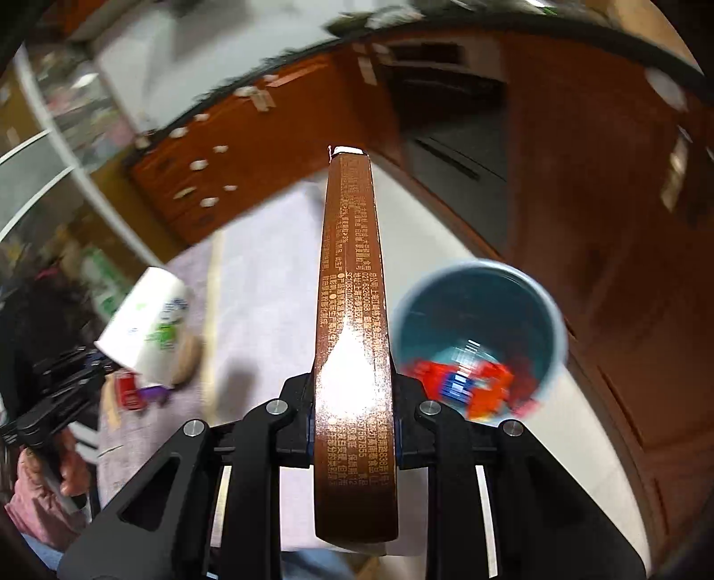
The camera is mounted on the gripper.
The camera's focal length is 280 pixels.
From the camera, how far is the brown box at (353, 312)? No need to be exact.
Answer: 0.09 m or so.
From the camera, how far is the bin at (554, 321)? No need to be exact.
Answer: 0.28 m or so.
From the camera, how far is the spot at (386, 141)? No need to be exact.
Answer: 1.14 m or so.
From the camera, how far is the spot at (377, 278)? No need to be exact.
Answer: 0.10 m or so.
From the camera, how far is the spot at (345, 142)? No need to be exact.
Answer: 1.40 m or so.
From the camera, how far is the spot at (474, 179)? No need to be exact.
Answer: 0.66 m or so.
